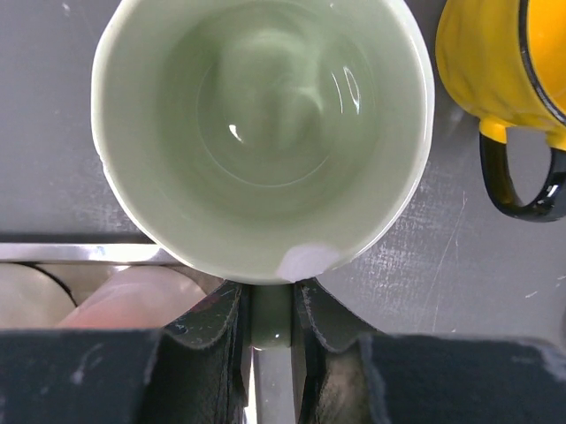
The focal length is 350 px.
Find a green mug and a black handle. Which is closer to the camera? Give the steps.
Green mug: at (262, 128), depth ≈ 16.6 cm
Black handle: at (546, 208), depth ≈ 12.7 cm
Compare the depths: 12.7 < 16.6
Closer to the camera: black handle
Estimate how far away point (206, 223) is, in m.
0.117
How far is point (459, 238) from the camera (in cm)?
21.0
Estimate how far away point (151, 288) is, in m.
0.206
